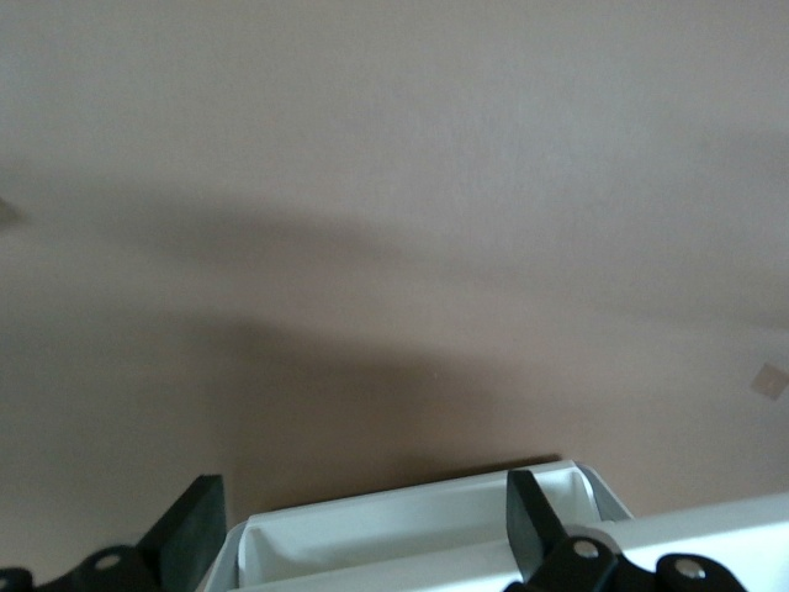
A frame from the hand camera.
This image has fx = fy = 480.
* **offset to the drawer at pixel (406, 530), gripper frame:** right 0.016 metres; down 0.124 metres; forward 0.178 metres
